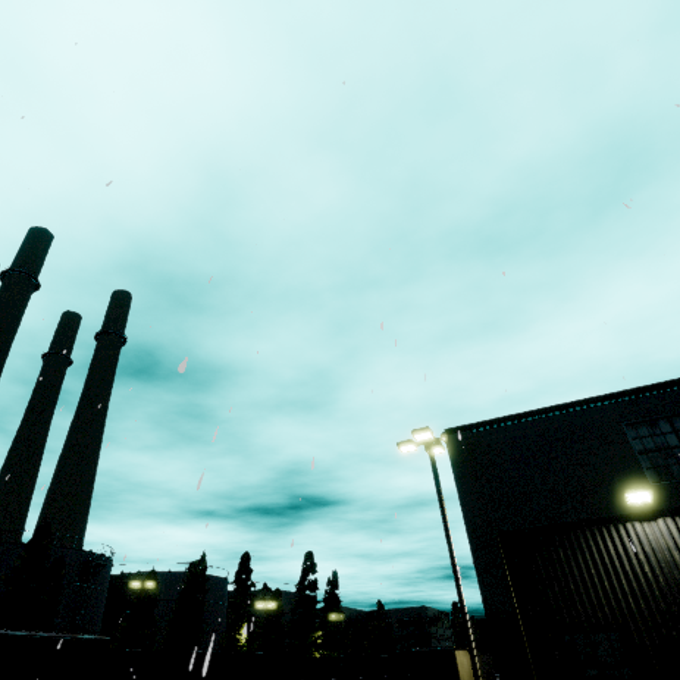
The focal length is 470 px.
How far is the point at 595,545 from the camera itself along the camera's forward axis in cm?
1126

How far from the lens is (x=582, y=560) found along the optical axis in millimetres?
11229

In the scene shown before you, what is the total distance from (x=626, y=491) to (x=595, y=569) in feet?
6.10

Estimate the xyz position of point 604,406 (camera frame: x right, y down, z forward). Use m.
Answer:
(6.53, 1.60, 12.53)

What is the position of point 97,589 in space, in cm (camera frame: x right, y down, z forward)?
(-2583, 2624, 4975)

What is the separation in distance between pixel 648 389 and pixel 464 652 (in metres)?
29.4

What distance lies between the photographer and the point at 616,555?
36.2 ft

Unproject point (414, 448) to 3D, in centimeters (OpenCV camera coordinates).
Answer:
(290, 431, 1965)

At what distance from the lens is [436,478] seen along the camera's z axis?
60.7ft

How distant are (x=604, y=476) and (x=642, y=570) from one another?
6.34 ft

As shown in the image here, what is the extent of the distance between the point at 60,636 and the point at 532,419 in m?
30.7

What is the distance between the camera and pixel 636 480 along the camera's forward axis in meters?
11.5

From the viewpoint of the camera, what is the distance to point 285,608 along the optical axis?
7964 centimetres

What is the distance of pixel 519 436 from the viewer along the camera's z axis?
42.5ft

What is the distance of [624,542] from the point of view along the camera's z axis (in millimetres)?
11091

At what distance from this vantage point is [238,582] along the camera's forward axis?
76.3m
